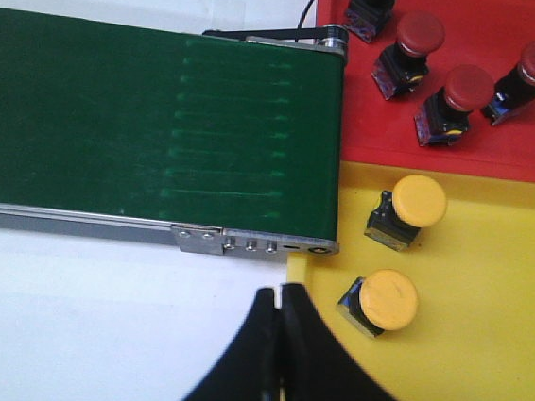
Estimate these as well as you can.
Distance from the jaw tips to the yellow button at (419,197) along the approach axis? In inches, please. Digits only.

7.9

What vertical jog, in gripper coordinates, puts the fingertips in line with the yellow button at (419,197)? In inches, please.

down by 1.7

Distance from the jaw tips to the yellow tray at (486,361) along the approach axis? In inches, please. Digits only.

7.7

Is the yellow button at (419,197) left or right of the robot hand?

right

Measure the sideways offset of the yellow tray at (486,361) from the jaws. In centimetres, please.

right by 15.6

